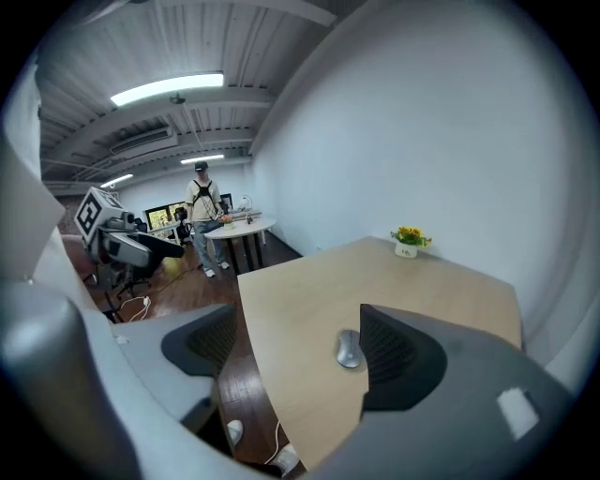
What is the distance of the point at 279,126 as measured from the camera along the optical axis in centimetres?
217.8

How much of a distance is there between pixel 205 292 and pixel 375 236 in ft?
7.24

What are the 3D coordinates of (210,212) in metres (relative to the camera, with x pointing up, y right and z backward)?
(0.394, -1.365, -1.912)

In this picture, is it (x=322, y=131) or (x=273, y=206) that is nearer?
(x=322, y=131)

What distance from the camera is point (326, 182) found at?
4.863 feet

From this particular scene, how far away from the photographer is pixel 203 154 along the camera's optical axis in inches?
178.65

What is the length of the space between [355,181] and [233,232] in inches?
56.89

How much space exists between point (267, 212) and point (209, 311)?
163.91 inches

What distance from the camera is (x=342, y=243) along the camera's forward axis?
1475mm

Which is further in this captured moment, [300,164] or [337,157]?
[300,164]

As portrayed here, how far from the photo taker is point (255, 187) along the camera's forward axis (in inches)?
195.07

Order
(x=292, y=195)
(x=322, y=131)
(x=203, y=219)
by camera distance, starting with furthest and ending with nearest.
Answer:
(x=292, y=195)
(x=203, y=219)
(x=322, y=131)

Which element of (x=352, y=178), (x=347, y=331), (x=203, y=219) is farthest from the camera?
(x=203, y=219)

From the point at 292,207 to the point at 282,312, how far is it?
212.8cm

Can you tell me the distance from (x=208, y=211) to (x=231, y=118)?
288.9 centimetres

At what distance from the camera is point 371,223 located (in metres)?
1.09

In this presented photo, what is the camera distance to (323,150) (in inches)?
54.58

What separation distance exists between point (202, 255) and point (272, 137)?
2680 millimetres

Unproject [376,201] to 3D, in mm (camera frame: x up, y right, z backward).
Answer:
(291, 590, -1007)

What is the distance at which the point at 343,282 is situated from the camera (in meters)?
0.57

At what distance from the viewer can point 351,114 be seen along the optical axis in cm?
94.8

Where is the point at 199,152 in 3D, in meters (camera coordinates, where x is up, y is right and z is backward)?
(3.426, -4.036, -4.397)

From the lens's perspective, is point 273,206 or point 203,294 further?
point 273,206
